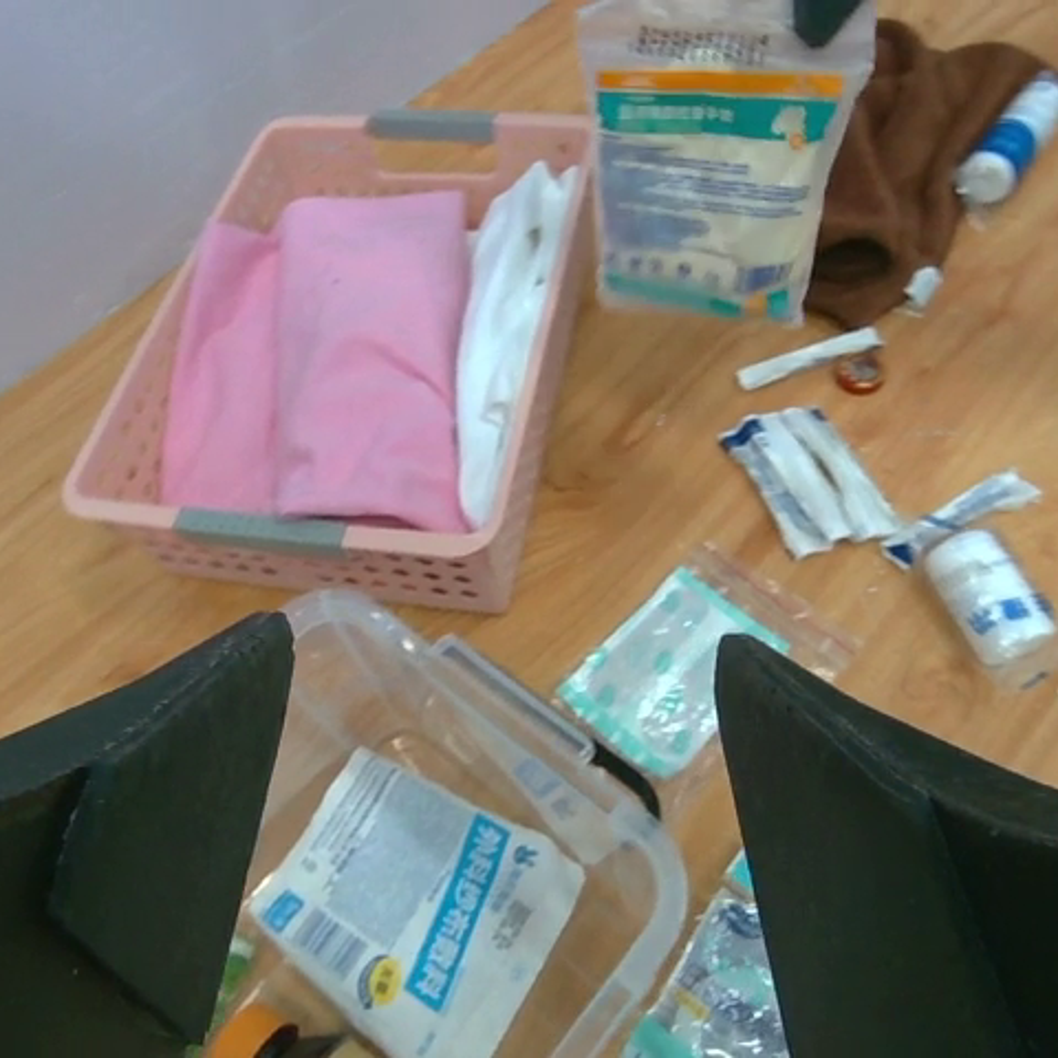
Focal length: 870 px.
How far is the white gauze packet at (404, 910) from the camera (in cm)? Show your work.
Real span ~ 11.2 cm
Opposite edges: (291, 848), (534, 982)
Span in pixels = sqrt((534 - 291)**2 + (982 - 848)**2) = 277 px
Depth = focal length * real span / span in pixels = 870 * 11.2 / 277 = 35.2 cm
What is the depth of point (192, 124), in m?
0.561
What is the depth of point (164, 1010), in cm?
9.8
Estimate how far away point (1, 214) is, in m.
0.504
